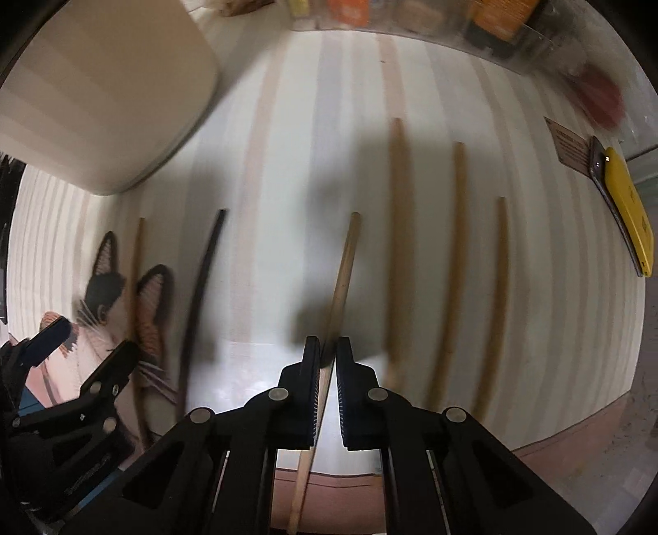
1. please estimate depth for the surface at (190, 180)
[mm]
135 mm.
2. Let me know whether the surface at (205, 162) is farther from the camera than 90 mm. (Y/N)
Y.
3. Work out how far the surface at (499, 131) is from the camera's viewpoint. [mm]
125 mm.
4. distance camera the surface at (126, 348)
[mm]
118 mm.
